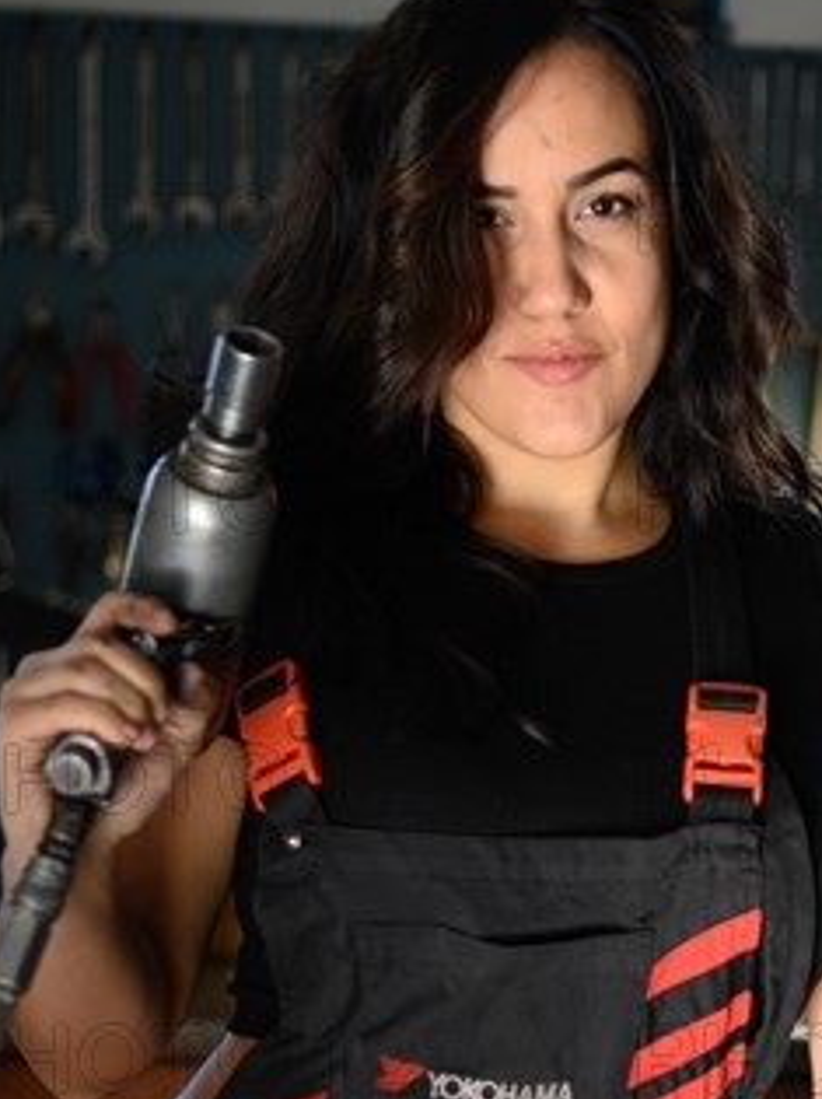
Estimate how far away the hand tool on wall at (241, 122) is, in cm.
342.6
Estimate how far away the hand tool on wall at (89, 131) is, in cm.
342.4
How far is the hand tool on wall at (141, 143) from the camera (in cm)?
342.2
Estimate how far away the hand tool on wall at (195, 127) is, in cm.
342.4
